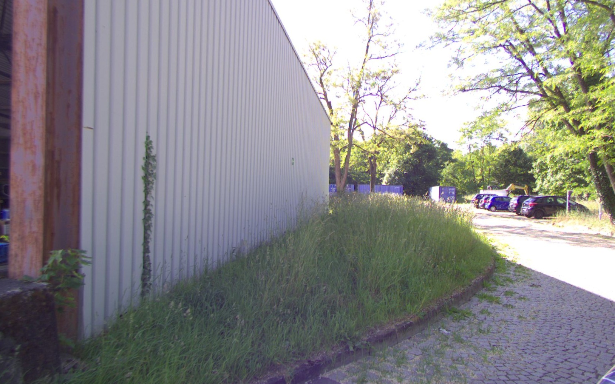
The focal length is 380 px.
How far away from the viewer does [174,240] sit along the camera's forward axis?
4568mm

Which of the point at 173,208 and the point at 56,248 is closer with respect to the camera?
the point at 56,248

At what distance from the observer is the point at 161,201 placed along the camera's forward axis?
428 centimetres

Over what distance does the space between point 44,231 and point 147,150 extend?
141cm

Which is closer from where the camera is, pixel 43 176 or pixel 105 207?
pixel 43 176

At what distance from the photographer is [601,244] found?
11980mm

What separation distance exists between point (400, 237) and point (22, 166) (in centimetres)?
527

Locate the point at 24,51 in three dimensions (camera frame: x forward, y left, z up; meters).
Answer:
(2.81, 2.10, 1.00)

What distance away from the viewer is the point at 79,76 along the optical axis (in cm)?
309

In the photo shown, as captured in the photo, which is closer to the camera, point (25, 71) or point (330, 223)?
point (25, 71)

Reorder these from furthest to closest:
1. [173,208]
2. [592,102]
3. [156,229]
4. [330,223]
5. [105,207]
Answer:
[592,102] → [330,223] → [173,208] → [156,229] → [105,207]

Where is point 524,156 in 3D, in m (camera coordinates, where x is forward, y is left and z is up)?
(66.43, -38.71, 6.04)

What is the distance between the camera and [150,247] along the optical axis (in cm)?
409

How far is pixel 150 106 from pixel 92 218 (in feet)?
4.38

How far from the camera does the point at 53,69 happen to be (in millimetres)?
2965

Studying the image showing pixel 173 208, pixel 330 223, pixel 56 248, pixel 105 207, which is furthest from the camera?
pixel 330 223

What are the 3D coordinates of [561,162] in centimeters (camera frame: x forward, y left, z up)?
(4660, -3183, 349)

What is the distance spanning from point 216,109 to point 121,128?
2068 millimetres

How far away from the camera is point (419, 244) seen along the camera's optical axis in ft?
20.4

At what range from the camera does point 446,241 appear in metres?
6.97

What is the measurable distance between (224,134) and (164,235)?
2041mm

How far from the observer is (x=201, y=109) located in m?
5.11

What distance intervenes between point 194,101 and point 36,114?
2264 millimetres
